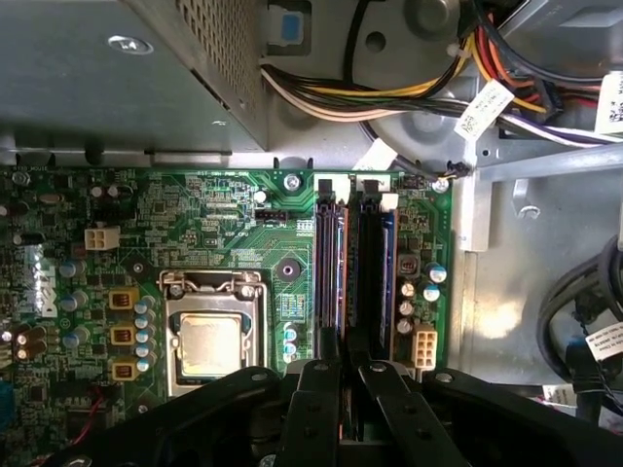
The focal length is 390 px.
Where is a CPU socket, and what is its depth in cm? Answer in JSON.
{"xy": [215, 310], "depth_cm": 19.0}
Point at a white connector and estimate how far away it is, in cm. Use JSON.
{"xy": [102, 238], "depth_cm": 18.0}
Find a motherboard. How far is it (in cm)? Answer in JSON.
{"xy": [152, 282], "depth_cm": 19.3}
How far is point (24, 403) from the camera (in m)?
0.199
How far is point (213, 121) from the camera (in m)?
0.116
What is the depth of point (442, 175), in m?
0.185
